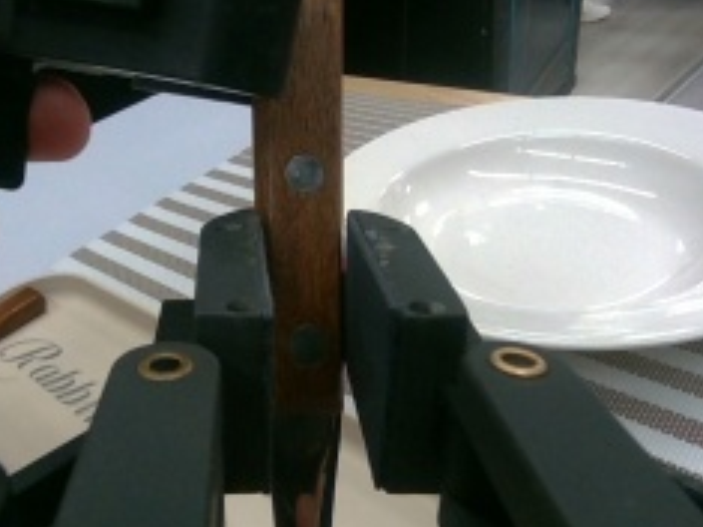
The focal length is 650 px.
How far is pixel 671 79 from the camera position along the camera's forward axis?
2350mm

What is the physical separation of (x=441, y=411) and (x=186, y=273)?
0.927 feet

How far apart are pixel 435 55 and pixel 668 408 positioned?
1.39 metres

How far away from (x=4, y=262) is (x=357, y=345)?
0.35m

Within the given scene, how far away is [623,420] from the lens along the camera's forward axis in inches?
9.49

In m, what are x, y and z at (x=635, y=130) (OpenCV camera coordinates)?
(0.144, -0.068, 0.360)

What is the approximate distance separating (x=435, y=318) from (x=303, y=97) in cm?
3.8

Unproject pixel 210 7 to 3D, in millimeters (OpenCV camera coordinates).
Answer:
(-18, -33, 84)

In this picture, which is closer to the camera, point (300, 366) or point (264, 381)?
point (264, 381)

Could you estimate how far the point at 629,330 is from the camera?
0.23 meters

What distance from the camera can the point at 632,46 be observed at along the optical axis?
2.67 meters

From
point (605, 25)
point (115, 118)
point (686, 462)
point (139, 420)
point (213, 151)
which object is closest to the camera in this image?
point (139, 420)

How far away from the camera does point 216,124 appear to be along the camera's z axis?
1.708 feet

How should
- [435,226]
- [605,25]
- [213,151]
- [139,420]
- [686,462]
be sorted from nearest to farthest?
[139,420] → [686,462] → [435,226] → [213,151] → [605,25]

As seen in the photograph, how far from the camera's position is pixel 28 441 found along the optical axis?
0.25 m

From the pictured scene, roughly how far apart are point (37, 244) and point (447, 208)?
0.25 meters

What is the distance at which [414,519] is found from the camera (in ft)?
0.68

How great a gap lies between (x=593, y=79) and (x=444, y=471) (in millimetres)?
2580

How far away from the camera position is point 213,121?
53.0cm

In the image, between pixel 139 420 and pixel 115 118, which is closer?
pixel 139 420

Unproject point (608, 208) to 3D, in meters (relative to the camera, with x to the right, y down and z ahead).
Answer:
(0.125, -0.027, 0.344)

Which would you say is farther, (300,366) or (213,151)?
(213,151)

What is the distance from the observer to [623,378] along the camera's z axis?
0.844 feet
